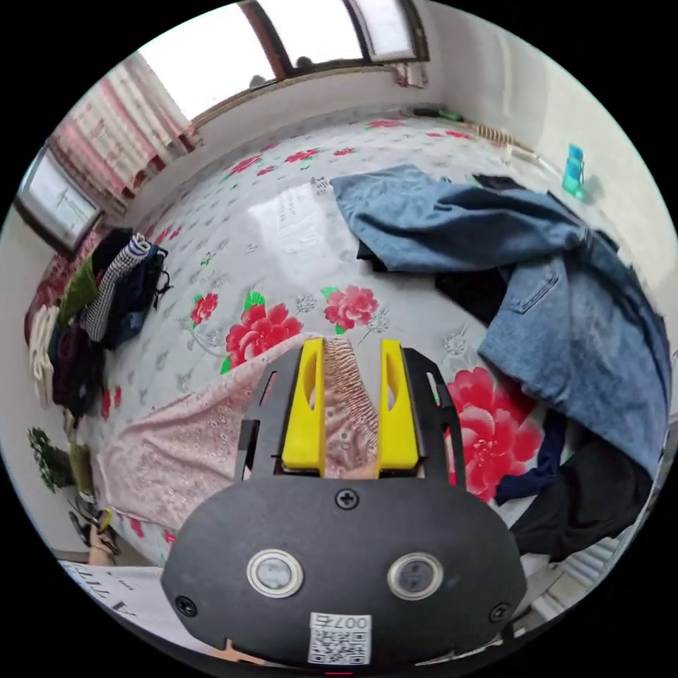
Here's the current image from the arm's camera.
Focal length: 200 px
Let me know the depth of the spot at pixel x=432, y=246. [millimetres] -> Depth: 314mm.
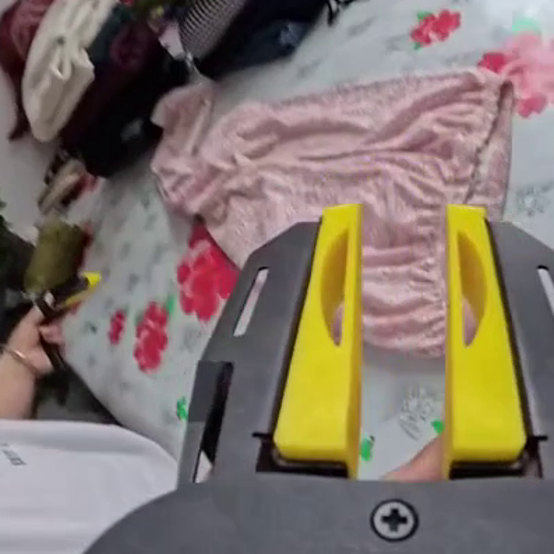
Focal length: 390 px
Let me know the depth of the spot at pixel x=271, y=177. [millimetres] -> Depth: 698mm.
